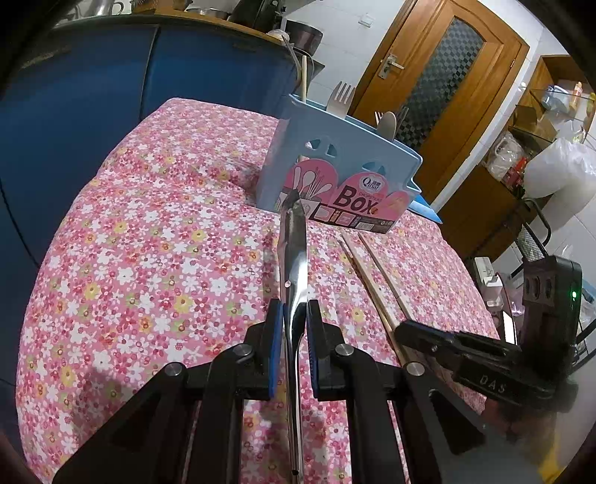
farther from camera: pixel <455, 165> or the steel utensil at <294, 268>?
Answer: pixel <455, 165>
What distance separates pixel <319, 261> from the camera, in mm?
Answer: 207 millimetres
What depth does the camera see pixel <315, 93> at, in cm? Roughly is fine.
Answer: 129 centimetres
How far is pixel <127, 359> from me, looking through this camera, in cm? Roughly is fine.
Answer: 9 centimetres
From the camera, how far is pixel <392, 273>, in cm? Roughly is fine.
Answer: 24 centimetres
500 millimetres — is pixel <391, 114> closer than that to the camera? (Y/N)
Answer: Y
